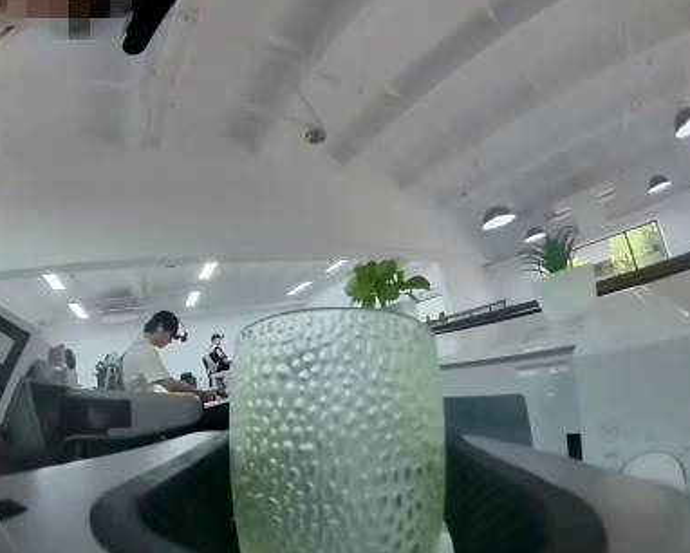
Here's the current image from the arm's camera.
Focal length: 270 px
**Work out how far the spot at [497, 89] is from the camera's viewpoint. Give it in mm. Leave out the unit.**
2921

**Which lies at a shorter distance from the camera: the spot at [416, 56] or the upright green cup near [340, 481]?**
upright green cup near [340, 481]

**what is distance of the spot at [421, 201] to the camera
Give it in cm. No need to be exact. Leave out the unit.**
513

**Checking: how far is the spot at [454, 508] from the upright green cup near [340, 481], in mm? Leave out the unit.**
40

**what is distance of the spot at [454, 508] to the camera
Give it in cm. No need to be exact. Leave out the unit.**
6

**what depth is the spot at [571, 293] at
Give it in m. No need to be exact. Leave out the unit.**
0.22

